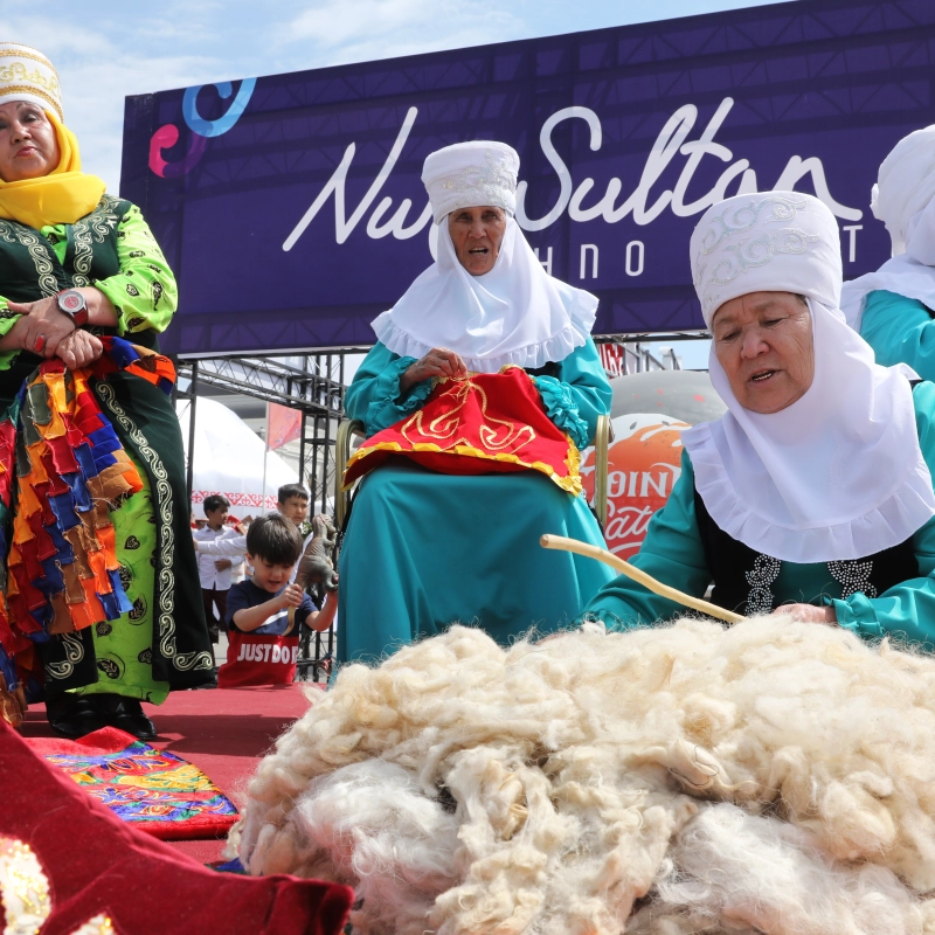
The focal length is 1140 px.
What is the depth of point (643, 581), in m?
1.810
